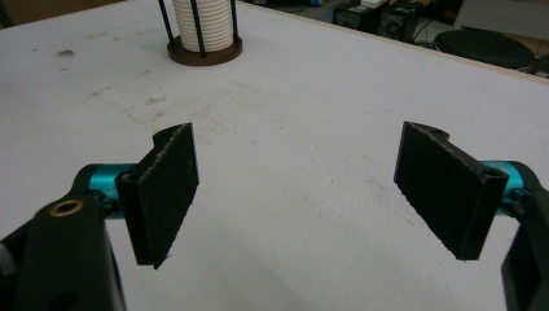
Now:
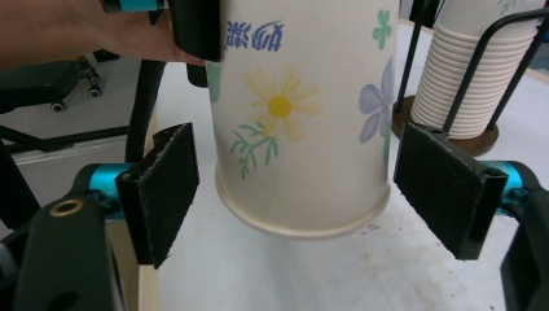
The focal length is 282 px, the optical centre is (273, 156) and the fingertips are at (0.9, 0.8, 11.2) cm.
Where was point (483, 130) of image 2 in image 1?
[231, 40]
